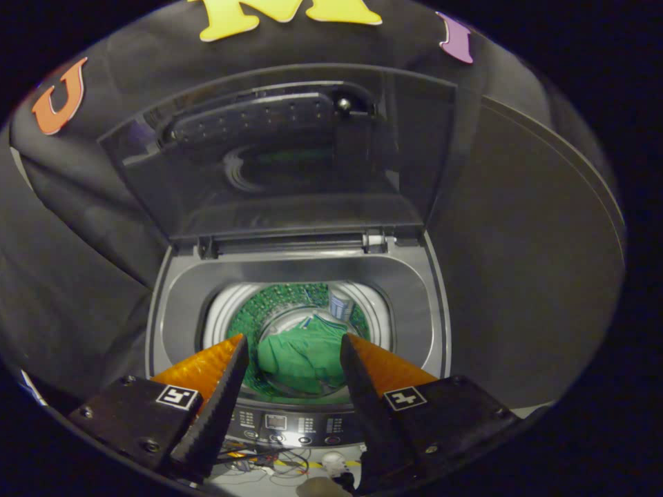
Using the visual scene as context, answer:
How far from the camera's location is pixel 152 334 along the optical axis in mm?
190

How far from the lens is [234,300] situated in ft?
0.919

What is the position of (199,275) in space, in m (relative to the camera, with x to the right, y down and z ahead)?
(-0.171, 0.040, 0.254)

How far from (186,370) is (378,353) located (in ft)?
0.366

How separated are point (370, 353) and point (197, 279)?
0.244 m

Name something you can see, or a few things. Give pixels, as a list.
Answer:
- green garment (300, 355)
- large dark curved panel (527, 255)
- grey top-loading washing machine (404, 289)
- control panel (286, 422)

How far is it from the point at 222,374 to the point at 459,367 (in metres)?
0.255

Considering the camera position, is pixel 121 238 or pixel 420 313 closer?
pixel 420 313

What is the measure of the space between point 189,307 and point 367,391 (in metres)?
0.265

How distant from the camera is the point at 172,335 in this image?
203 mm

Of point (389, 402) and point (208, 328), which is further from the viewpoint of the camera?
point (208, 328)

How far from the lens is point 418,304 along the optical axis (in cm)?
24.2

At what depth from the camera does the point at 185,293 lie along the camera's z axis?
243 millimetres

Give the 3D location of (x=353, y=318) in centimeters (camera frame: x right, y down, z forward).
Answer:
(3.1, 10.3, 27.3)

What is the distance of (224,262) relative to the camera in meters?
0.252

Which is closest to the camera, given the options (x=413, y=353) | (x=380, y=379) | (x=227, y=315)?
(x=380, y=379)

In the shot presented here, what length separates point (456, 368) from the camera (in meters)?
0.196

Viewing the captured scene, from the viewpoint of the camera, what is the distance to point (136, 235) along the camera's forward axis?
48.0 cm
